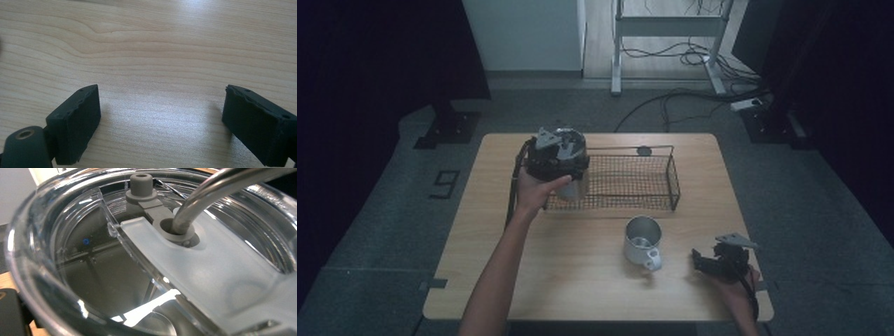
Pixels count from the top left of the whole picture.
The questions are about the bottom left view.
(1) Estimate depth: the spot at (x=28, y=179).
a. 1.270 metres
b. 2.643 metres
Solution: a
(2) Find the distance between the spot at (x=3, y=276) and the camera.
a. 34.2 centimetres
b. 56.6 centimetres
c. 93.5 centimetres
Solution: a
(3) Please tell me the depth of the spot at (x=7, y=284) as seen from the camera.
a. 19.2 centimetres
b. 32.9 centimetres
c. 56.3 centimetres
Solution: b
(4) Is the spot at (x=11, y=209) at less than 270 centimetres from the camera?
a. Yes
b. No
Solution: a
